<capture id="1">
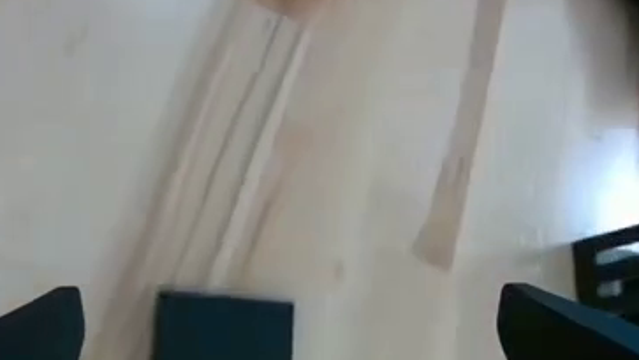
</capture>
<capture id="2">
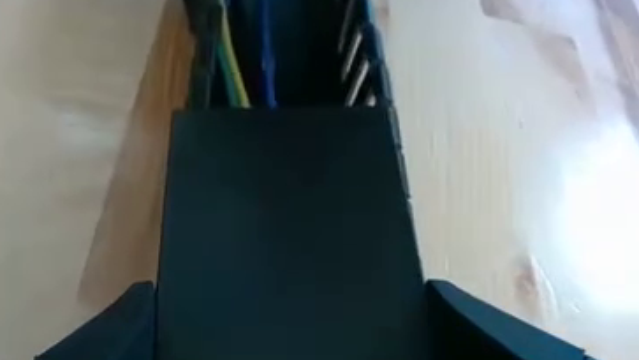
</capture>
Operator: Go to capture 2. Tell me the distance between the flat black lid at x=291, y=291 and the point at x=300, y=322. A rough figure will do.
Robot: Taking depth into account, the flat black lid at x=291, y=291 and the point at x=300, y=322 are 6 millimetres apart.
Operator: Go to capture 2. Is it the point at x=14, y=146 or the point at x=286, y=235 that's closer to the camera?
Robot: In the depth comparison of the point at x=14, y=146 and the point at x=286, y=235, the closer one is the point at x=286, y=235.
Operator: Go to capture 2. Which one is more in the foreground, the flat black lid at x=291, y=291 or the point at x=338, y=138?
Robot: Of the flat black lid at x=291, y=291 and the point at x=338, y=138, the camera is closer to the flat black lid at x=291, y=291.
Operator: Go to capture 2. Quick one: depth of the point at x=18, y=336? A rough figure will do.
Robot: The z-distance from the camera to the point at x=18, y=336 is 135 millimetres.
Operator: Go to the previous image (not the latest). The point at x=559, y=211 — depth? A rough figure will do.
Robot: By my estimate, the point at x=559, y=211 is 287 millimetres from the camera.
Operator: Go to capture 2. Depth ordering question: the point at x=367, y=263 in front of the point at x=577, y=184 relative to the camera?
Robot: Yes.
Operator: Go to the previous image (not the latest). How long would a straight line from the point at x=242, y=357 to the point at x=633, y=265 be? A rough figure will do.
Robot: The direct distance between the point at x=242, y=357 and the point at x=633, y=265 works out to 180 millimetres.
